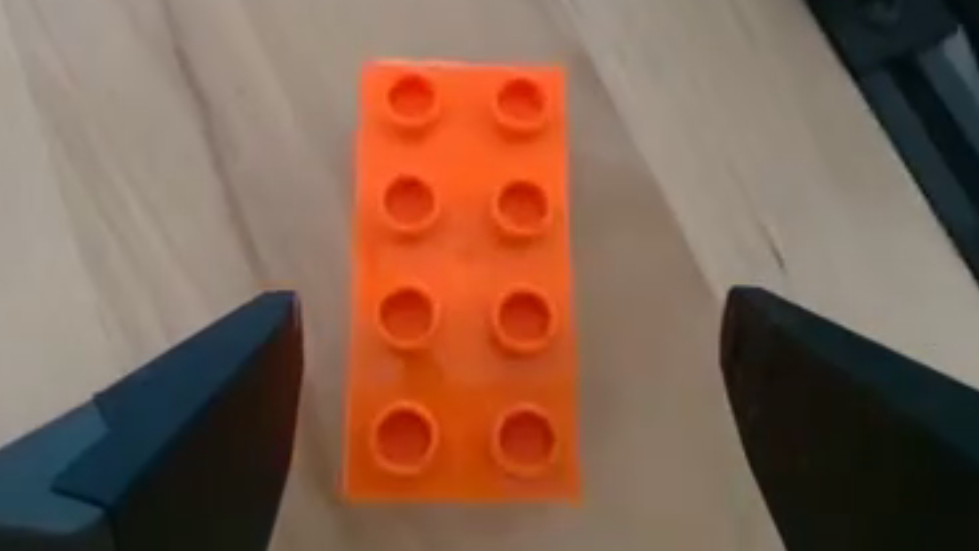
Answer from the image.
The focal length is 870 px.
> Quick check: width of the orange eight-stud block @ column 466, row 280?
Roughly 3.1 cm.
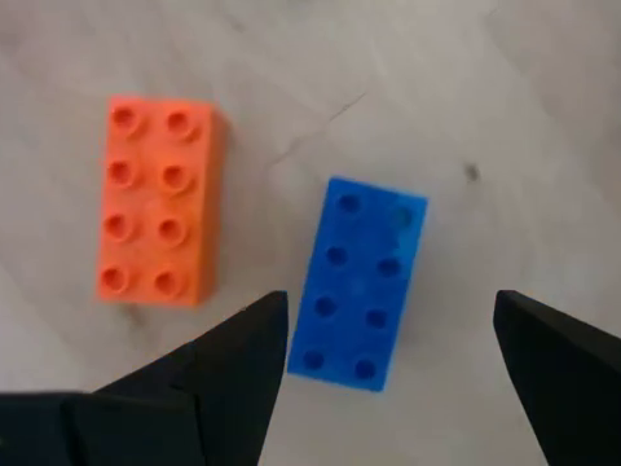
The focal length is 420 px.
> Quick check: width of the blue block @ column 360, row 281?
Roughly 3.0 cm.
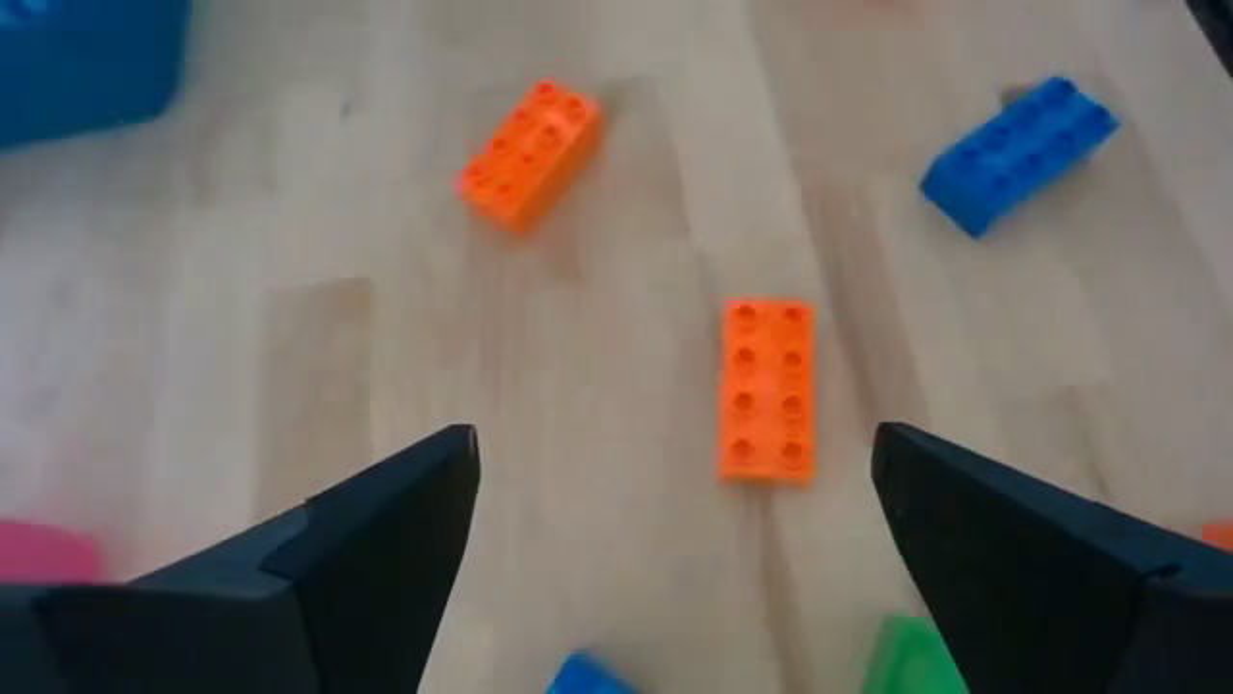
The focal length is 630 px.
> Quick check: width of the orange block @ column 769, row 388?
Roughly 3.2 cm.
